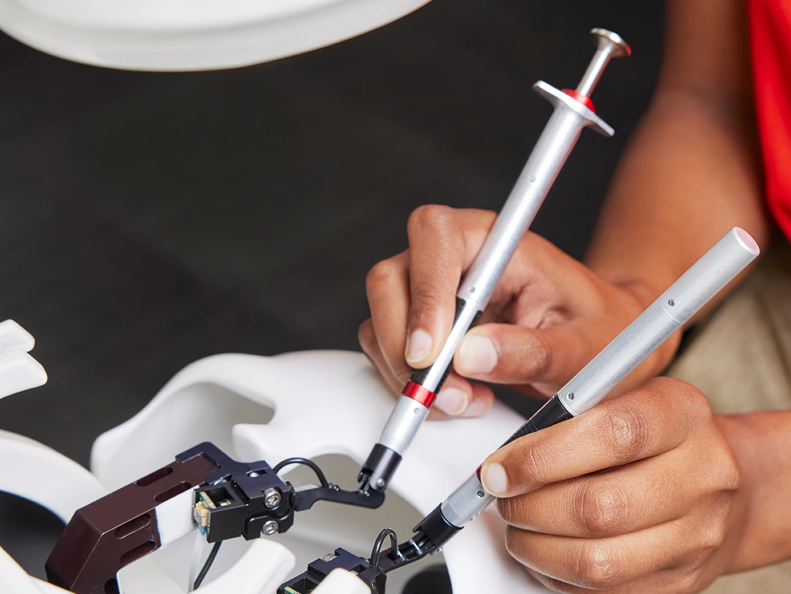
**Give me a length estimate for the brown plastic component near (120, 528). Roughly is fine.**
around 8 cm

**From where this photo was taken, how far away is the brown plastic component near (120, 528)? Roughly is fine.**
around 59 cm

